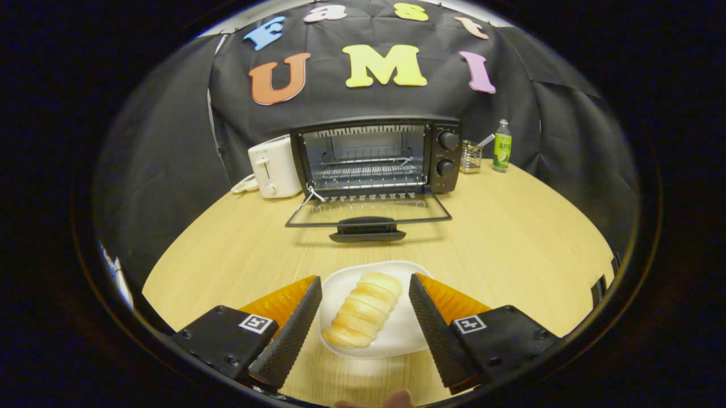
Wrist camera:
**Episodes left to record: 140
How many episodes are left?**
There are 140 episodes left to record.

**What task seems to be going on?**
The gripper seems to be about to pick up the bread, perhaps to put it in the oven.

**Give the depth of the wooden table at pixel (510, 243) relative to the camera. Use a full sentence.**
Along the camera's viewing axis, the wooden table at pixel (510, 243) is 22.7 centimeters out.

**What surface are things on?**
They are on a light wooden table.

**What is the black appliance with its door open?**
A toaster oven

